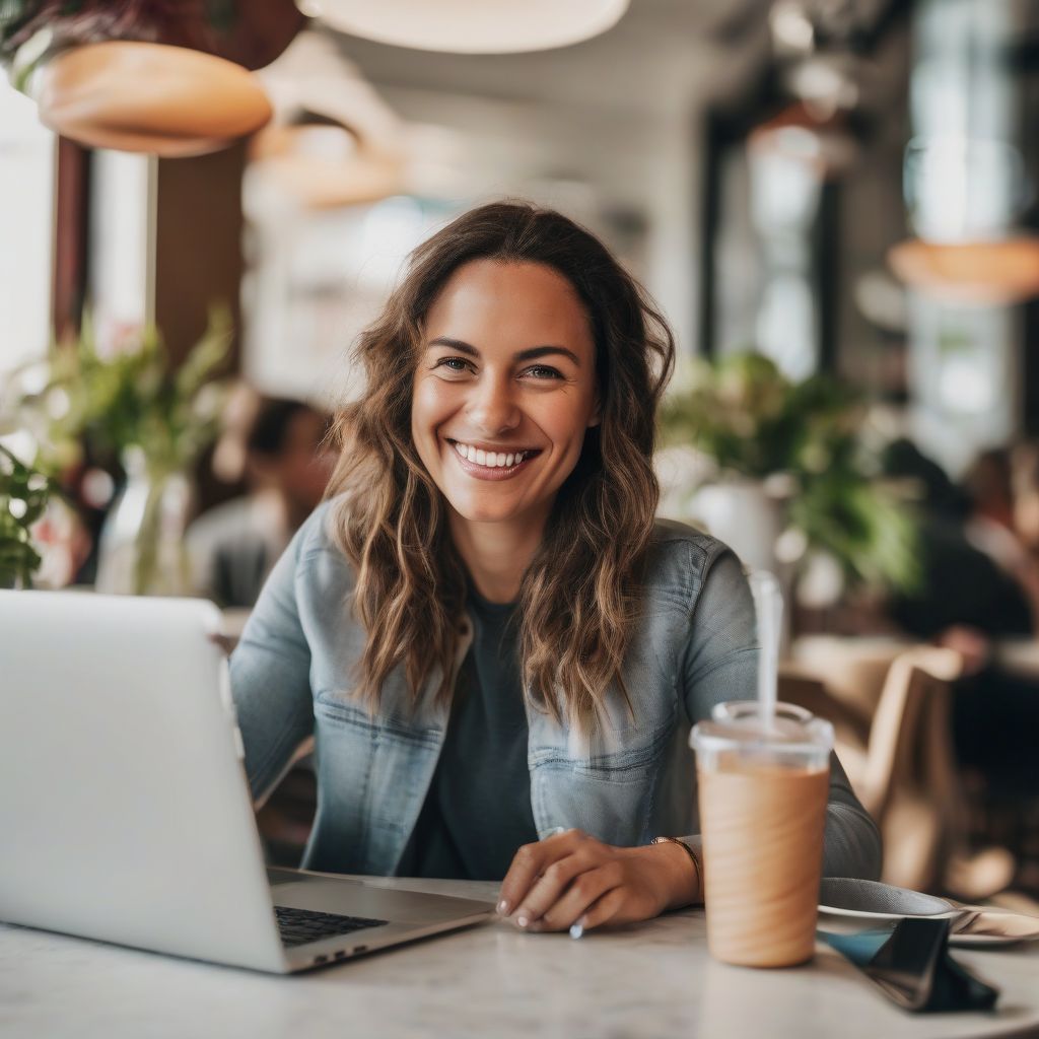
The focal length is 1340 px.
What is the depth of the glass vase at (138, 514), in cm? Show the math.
Edges: (139, 451), (126, 594)
True size ≈ 34.2 cm
Apparent size = √((139 - 126)² + (594 - 451)²) = 144 px
Distance = focal length × true size / apparent size = 1340 × 34.2 / 144 = 318.3 cm
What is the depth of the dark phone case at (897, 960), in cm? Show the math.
Edges: (817, 930), (996, 1006)
True size ≈ 12.5 cm
Apparent size = √((996 - 817)² + (1006 - 930)²) = 194 px
Distance = focal length × true size / apparent size = 1340 × 12.5 / 194 = 86.3 cm
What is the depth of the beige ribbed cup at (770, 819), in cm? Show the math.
Edges: (755, 702), (755, 968)
True size ≈ 17.6 cm
Apparent size = 968 - 702 = 266 px
Distance = focal length × true size / apparent size = 1340 × 17.6 / 266 = 88.7 cm
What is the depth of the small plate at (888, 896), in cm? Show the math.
Edges: (818, 901), (959, 912)
True size ≈ 11.3 cm
Apparent size = √((959 - 818)² + (912 - 901)²) = 141 px
Distance = focal length × true size / apparent size = 1340 × 11.3 / 141 = 107.4 cm
